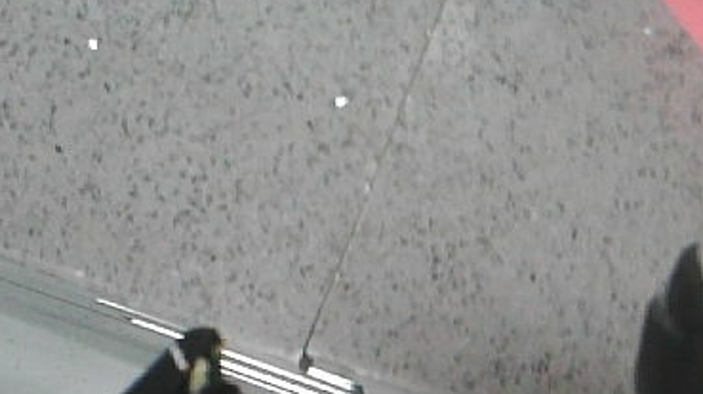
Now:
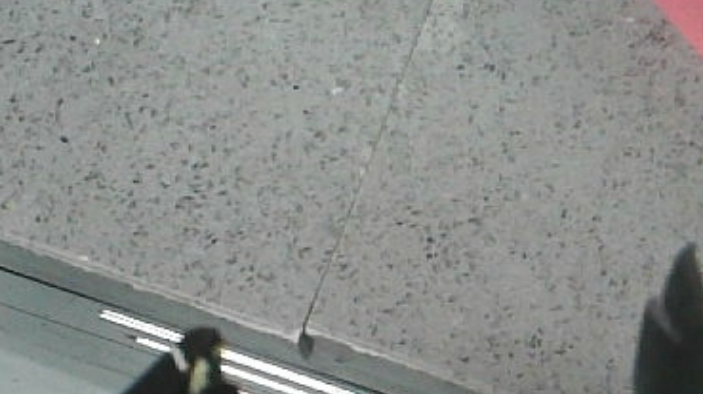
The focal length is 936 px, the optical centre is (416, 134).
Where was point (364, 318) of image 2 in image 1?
[368, 341]
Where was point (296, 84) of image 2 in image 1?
[299, 94]
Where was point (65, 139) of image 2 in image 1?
[59, 149]
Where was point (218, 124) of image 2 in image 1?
[218, 135]
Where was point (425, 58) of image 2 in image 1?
[434, 68]
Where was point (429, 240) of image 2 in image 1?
[435, 260]
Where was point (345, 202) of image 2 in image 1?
[349, 219]
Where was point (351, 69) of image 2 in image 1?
[357, 79]
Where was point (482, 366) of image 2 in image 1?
[488, 392]
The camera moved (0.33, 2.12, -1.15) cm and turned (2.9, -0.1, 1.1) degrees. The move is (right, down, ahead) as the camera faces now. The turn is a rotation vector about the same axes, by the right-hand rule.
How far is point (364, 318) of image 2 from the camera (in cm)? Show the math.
In image 1: (368, 341)
Lens distortion: small
Corrected for the turn = (368, 341) rotated by (-2.9, 0.1, -1.1) degrees = (374, 392)
Shift in y = 392 - 318 = 74 px
Pixels from centre = 392 - 134 = 258 px
Depth = (focal length * move down - pixels from centre * move ahead) / shift = (936 * 2.12 - 258 * (-1.15)) / 74 = (1984.32 - (-296.7)) / 74 = 2281.02 / 74 = 30.8 cm
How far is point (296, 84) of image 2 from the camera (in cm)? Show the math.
In image 1: (299, 94)
Lens distortion: small
Corrected for the turn = (299, 94) rotated by (-2.9, 0.1, -1.1) degrees = (300, 144)
Shift in y = 144 - 84 = 60 px
Pixels from centre = 144 - 134 = 10 px
Depth = (focal length * move down - pixels from centre * move ahead) / shift = (936 * 2.12 - 10 * (-1.15)) / 60 = (1984.32 - (-11.5)) / 60 = 1995.82 / 60 = 33.3 cm
